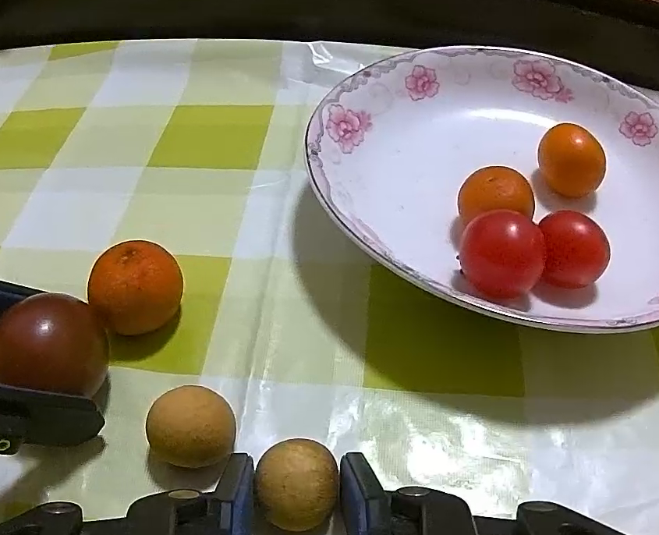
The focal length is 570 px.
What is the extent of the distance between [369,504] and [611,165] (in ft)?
0.701

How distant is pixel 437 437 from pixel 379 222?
3.44 inches

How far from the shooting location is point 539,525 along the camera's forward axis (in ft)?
0.256

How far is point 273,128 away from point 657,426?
0.222m

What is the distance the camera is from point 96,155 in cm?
27.7

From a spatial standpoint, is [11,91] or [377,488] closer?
[377,488]

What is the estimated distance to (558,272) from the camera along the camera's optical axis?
0.634 feet

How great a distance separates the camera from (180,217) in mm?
245

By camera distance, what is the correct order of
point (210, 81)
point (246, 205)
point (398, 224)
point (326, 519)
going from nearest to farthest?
1. point (326, 519)
2. point (398, 224)
3. point (246, 205)
4. point (210, 81)

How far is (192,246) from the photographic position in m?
0.233

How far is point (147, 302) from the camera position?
0.188 metres

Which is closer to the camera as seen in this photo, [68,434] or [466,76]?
[68,434]

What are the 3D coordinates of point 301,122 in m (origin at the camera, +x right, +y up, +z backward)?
(-0.014, 0.074, -0.291)

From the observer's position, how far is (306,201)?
0.823 feet

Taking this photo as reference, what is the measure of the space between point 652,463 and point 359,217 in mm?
137

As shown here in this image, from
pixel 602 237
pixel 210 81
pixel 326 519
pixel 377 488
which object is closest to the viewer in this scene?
pixel 377 488

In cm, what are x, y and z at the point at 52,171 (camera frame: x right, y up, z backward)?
(-14.0, 5.2, -26.9)

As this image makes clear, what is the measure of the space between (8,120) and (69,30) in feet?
0.317

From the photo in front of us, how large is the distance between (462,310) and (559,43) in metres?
0.202

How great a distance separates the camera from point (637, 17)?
0.946 ft

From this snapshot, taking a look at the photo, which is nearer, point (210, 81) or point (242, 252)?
point (242, 252)

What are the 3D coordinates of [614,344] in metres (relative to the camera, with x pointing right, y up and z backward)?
(0.106, -0.026, -0.194)

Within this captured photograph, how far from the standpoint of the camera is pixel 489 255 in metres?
0.187
